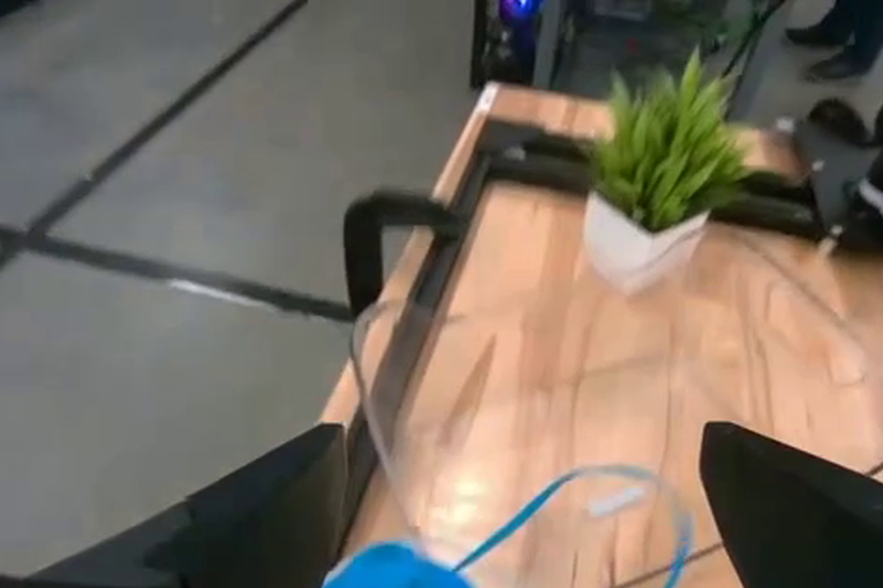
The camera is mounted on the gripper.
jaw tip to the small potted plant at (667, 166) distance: 0.339 metres
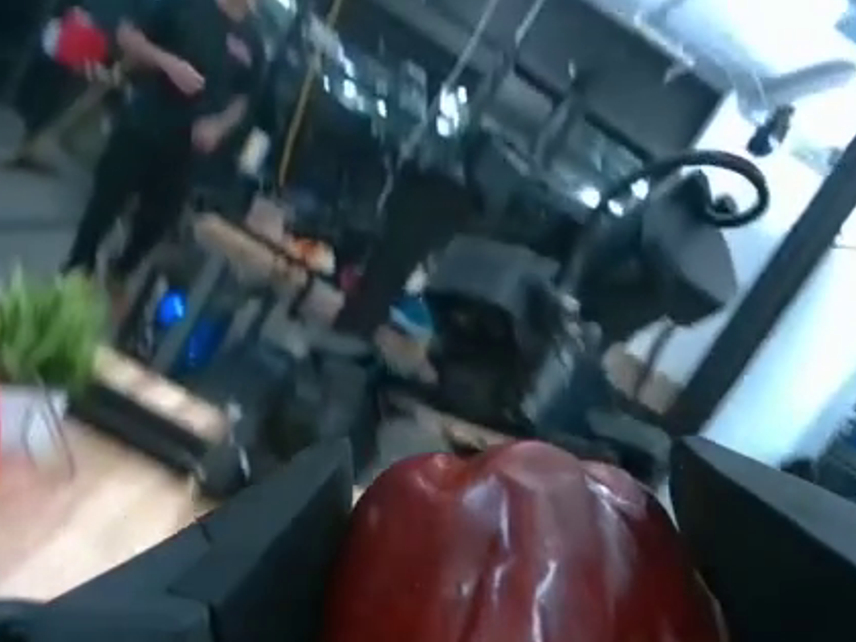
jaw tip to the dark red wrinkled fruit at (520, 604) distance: 0.036 metres
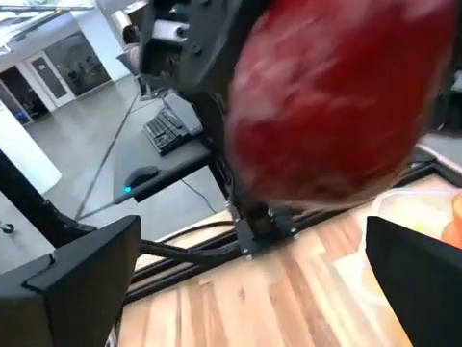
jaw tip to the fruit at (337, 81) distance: 0.055 metres
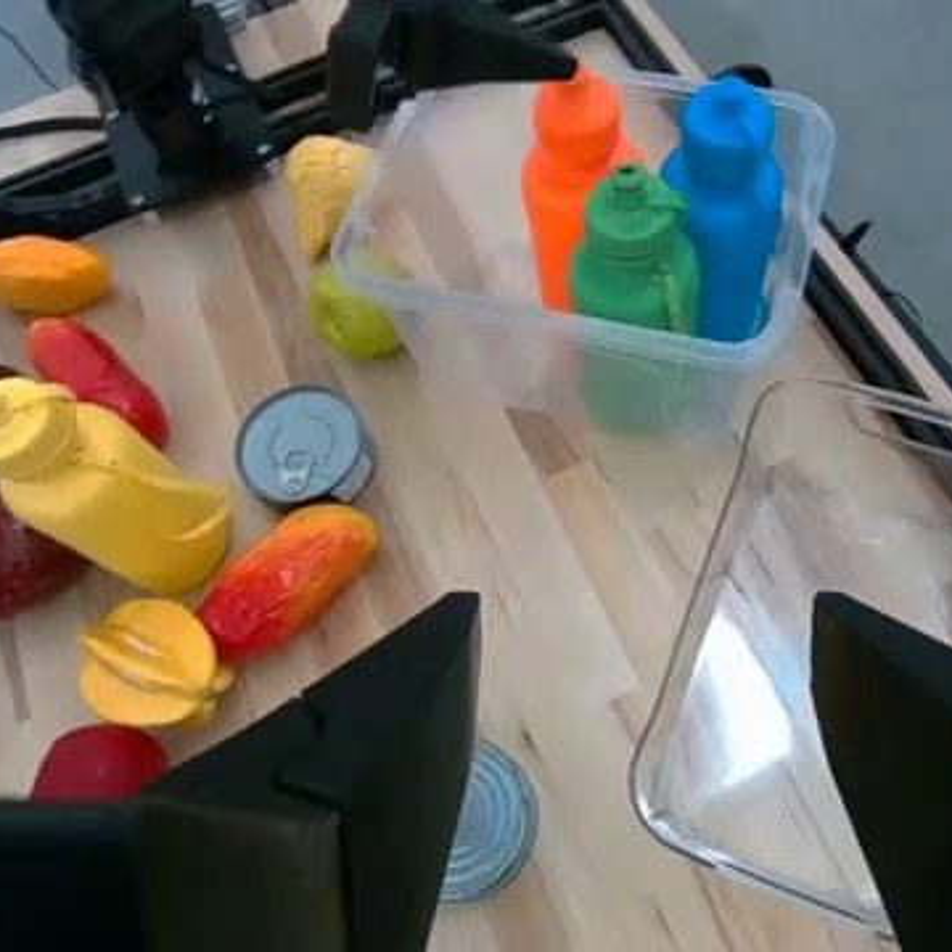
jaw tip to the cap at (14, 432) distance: 0.403 metres
